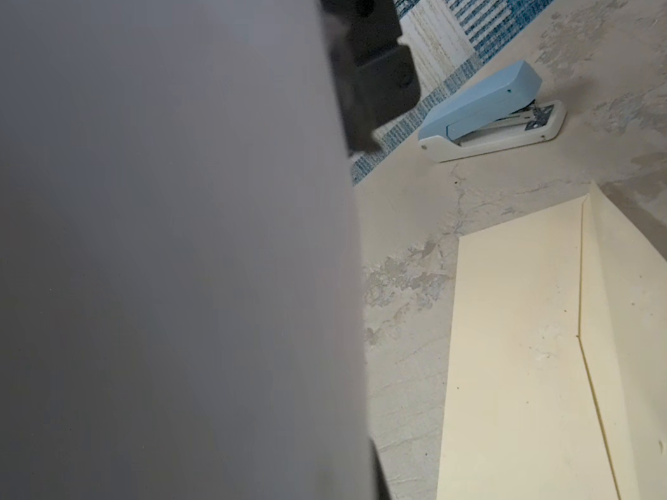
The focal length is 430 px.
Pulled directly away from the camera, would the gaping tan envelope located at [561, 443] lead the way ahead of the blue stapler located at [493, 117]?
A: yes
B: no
B: no
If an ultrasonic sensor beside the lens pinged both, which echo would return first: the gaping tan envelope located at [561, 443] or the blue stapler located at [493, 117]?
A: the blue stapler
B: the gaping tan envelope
B: the gaping tan envelope
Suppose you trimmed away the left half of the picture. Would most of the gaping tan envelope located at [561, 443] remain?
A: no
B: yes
B: yes
